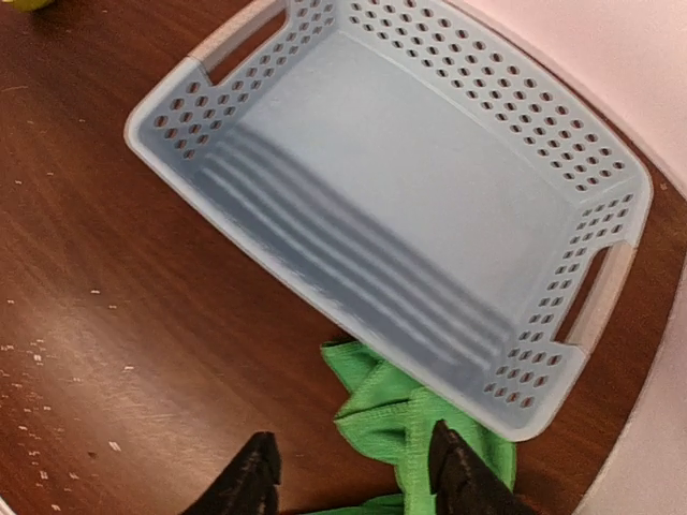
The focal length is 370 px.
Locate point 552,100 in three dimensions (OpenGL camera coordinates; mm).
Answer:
(142, 108, -211)

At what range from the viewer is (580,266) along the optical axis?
0.22 m

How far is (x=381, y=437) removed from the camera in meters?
0.21

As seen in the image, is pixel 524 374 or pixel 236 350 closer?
pixel 524 374

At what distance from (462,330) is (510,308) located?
4.3 centimetres

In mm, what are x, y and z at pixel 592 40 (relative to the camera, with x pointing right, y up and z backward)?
(247, 219, -267)

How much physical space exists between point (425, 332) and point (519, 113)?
0.18 m

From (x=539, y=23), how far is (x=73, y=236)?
49.2 centimetres

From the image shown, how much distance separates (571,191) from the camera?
0.27 metres

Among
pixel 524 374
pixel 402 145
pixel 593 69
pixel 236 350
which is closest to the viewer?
pixel 524 374

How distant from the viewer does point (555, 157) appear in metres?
0.25

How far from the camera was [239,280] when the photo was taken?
0.25m

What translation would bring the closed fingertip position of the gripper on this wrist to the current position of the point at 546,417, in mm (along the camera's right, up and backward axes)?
(104, -32, -69)

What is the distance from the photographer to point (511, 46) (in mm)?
201

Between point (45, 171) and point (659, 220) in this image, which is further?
point (659, 220)

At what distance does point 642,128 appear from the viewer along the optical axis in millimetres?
303

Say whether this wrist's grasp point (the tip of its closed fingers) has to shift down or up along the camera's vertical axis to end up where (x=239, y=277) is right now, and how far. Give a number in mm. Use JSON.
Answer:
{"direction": "up", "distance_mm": 39}

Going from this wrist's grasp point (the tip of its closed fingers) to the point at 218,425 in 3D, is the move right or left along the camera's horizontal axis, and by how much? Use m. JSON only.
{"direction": "left", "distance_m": 0.095}

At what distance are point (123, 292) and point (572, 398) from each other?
369mm

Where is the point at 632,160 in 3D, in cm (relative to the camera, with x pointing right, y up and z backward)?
(20.0, 6.7, -19.6)

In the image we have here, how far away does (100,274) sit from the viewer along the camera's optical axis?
0.796 ft

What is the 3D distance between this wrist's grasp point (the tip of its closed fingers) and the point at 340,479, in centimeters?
17.3

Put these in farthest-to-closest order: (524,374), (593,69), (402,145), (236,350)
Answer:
(593,69)
(402,145)
(236,350)
(524,374)

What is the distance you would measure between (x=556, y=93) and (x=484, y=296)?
156mm

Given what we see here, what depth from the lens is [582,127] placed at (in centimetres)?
21.2

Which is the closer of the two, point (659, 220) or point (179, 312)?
point (179, 312)

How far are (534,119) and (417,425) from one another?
23.0 cm
